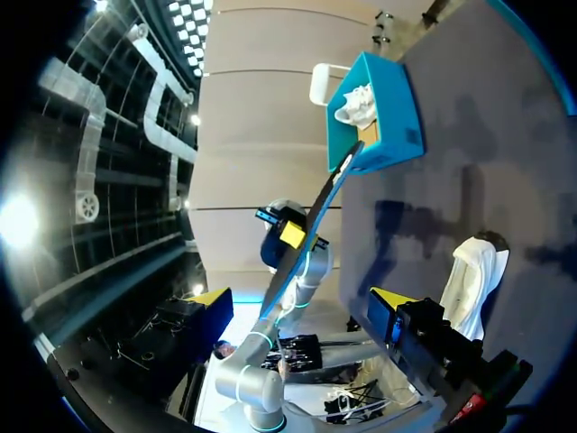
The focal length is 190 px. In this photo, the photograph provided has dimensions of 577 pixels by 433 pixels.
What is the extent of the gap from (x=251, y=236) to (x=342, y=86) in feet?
4.957

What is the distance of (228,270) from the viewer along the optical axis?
6.476ft

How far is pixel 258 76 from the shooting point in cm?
144.0

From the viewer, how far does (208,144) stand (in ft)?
5.397

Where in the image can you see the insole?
(317, 217)

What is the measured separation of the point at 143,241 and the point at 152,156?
215.7 centimetres

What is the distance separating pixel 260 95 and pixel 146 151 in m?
3.874

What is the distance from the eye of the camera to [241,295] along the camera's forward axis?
76.80 inches

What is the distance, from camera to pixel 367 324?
26.39 inches

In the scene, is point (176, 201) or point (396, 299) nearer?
point (396, 299)

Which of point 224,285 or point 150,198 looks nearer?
point 224,285

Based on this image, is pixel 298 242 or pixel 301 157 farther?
pixel 301 157

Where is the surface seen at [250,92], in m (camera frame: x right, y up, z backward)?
(-0.502, 1.271, -1.504)

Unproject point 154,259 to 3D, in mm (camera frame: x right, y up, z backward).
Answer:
(-3823, -978, -3797)

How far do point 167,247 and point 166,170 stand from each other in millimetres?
2181

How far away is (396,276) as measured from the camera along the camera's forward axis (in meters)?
0.518

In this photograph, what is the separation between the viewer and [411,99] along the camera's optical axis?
37.0cm

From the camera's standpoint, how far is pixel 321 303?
2118mm
